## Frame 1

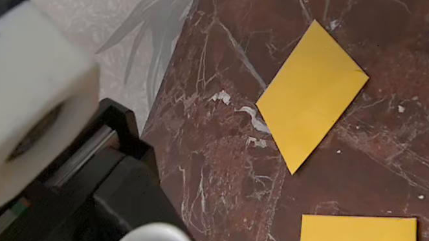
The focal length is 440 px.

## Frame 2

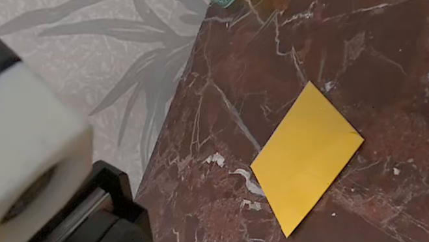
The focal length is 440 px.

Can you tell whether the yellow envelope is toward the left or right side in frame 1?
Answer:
right
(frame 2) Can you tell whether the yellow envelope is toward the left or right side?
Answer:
right
